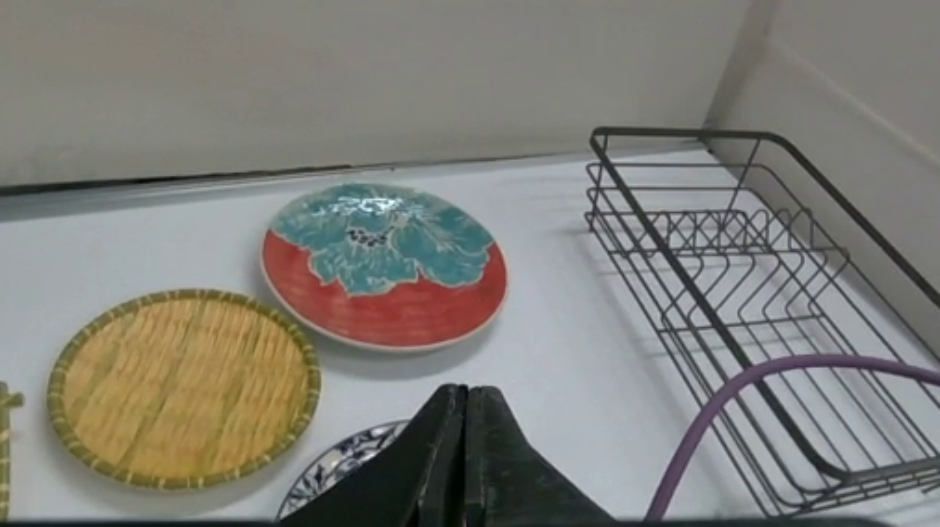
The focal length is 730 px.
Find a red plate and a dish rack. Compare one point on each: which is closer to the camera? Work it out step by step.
Red plate: pixel (379, 266), depth ≈ 64.8 cm
Dish rack: pixel (721, 251), depth ≈ 80.9 cm
Depths: 64.8 < 80.9
Closer: red plate
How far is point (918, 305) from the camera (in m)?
0.80
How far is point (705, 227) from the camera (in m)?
0.84
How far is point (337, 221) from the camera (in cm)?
67.0
